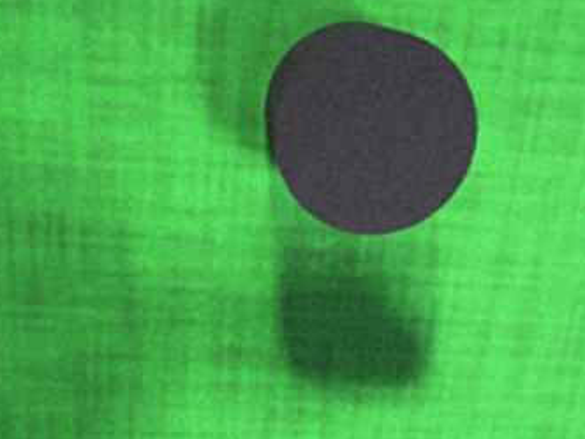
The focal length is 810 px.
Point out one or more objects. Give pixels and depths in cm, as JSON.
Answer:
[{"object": "cap", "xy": [370, 127], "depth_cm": 13.6}]

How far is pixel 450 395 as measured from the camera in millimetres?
184

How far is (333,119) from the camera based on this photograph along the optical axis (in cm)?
13.6

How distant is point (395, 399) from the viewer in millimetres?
183

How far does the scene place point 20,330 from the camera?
17.1cm
